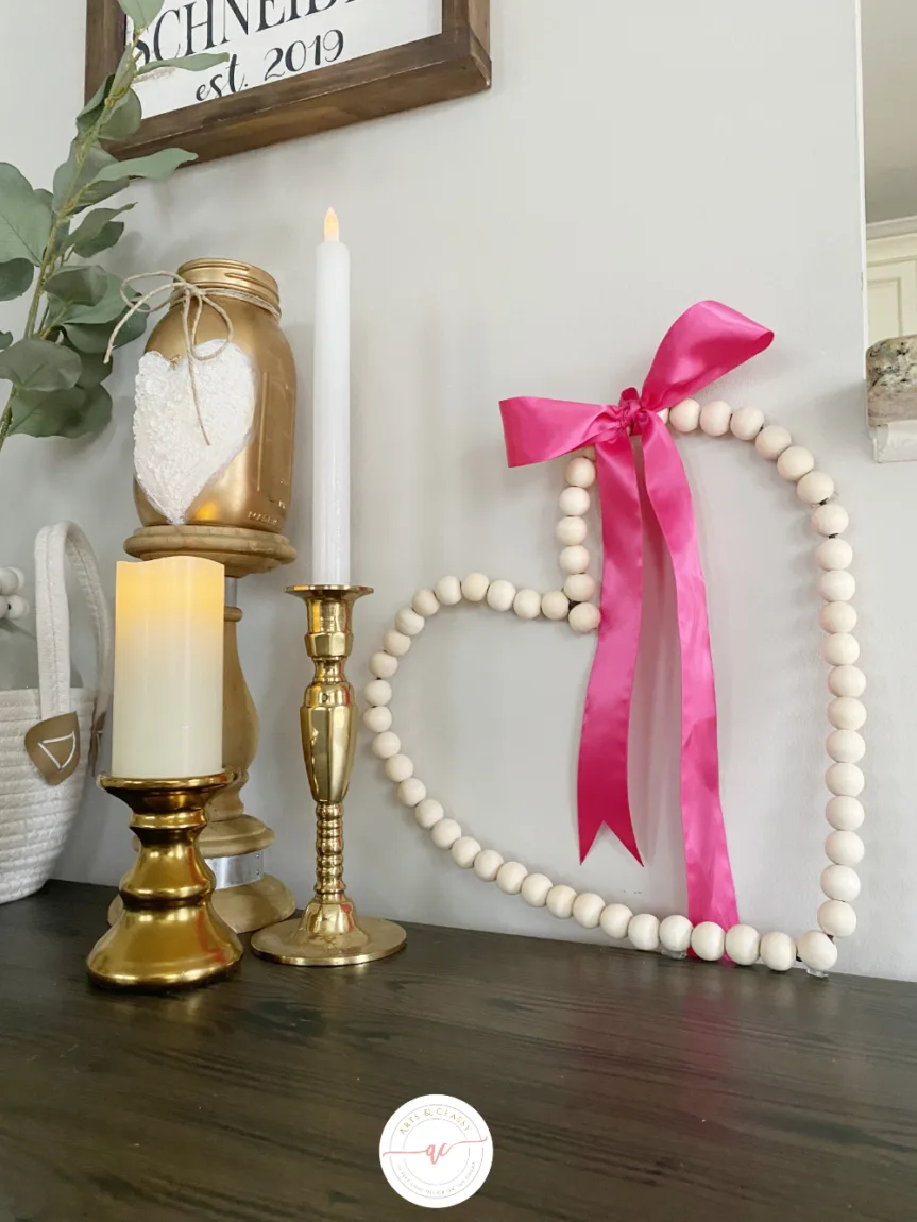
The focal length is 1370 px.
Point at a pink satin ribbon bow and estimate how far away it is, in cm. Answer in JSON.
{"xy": [623, 586], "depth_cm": 82.9}
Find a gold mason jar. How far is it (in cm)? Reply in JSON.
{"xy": [273, 406], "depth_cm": 87.1}
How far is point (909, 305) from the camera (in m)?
0.934
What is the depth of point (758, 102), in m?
0.824
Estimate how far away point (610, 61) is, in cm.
87.0
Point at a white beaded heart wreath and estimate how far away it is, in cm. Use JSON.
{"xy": [589, 620], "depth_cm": 83.6}
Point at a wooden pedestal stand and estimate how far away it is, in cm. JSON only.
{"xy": [237, 724], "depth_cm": 87.4}
